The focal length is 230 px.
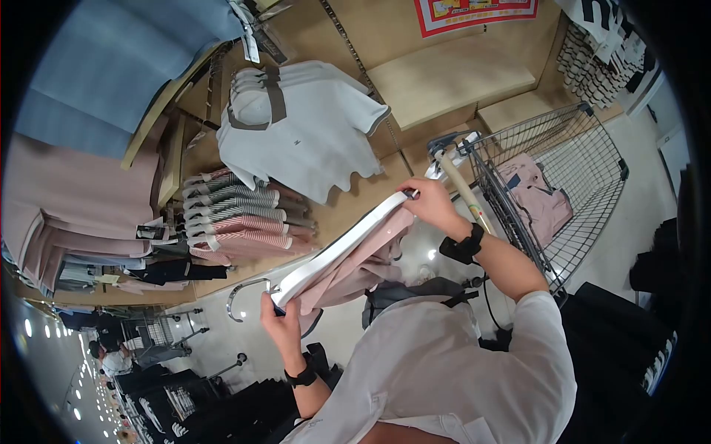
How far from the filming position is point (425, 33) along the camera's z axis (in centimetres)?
58.4

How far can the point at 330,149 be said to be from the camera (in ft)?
2.738

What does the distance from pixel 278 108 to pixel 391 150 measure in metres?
0.922

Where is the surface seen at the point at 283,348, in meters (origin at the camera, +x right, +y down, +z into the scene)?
(-0.114, 0.217, 0.335)

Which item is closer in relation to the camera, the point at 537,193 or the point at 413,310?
the point at 413,310

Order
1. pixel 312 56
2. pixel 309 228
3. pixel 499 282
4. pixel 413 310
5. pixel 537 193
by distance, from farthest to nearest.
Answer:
pixel 309 228
pixel 537 193
pixel 312 56
pixel 413 310
pixel 499 282

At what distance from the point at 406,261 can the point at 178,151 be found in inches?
54.75

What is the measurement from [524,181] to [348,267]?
86.2 centimetres

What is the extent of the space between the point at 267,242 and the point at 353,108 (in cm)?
59.8

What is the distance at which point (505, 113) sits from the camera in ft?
3.404

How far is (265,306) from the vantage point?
0.349 meters

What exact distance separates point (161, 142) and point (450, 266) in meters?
1.577

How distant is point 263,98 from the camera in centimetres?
51.5

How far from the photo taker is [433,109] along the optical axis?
59.0 centimetres

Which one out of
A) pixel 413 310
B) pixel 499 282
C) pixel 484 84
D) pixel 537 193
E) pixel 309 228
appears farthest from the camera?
pixel 309 228

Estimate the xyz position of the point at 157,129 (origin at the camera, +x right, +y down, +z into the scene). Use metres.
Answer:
(-0.611, -0.295, 0.481)

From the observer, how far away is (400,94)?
64.9cm

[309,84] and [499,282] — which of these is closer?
[499,282]

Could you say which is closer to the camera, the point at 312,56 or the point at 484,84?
the point at 484,84

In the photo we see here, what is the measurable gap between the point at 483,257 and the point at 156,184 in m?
0.856

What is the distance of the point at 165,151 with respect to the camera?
53.8 cm

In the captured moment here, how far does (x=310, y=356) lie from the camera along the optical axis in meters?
0.379

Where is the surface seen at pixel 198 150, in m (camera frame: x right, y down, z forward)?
(-0.671, -0.317, 0.811)
